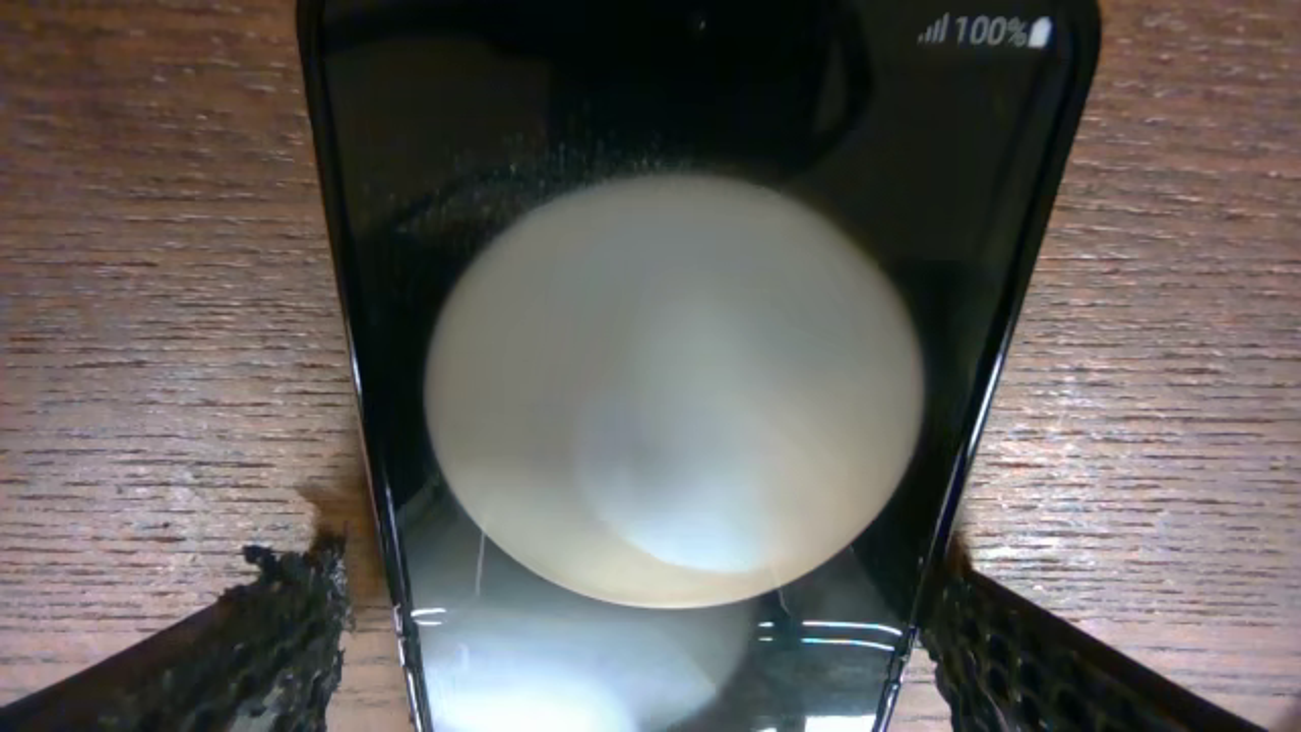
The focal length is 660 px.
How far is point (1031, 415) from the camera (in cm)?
8.4
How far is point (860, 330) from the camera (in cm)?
7.4
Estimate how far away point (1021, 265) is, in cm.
7.4
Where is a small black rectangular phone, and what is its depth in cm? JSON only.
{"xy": [887, 108], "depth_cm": 6.5}
